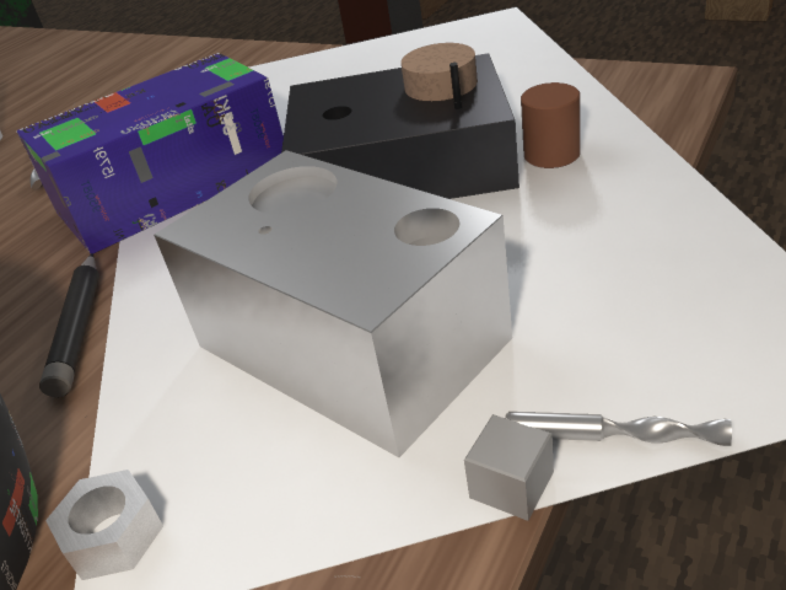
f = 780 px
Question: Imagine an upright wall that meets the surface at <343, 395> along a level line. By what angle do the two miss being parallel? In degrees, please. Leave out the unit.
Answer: 0

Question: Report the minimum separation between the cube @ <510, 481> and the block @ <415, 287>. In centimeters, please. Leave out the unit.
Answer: 4

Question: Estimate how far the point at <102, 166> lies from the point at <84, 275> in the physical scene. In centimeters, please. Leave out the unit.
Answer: 8

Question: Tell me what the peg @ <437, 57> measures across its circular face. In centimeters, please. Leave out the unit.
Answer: 5

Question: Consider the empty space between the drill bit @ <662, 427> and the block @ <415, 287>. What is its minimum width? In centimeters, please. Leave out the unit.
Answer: 3

